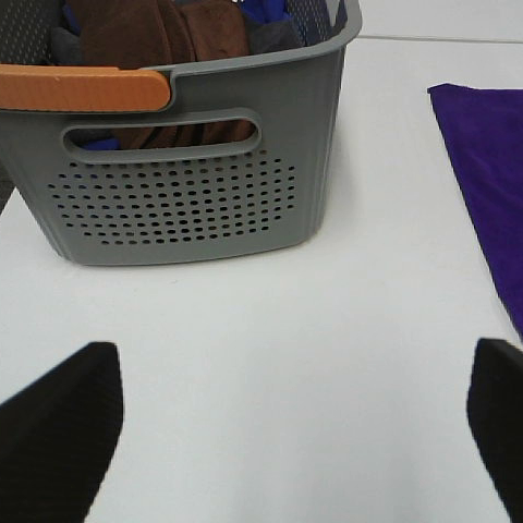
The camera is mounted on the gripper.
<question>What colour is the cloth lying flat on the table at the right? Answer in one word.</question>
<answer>Purple</answer>
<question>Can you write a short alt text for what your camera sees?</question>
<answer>A basket of folded cloths on a white table, with another cloth lying flat nearby.</answer>
<question>Give the depth of the cloths seen at (156, 33) relative to the camera. Report lengths in cm. A rough figure will do. Number only.</question>
<answer>47</answer>
<question>Left or right of the gripper: the cloths seen at (156, 33)?</question>
<answer>left</answer>
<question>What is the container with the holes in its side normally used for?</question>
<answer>Holding or carrying laundry</answer>
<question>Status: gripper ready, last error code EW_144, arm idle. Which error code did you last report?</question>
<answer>EW_144</answer>
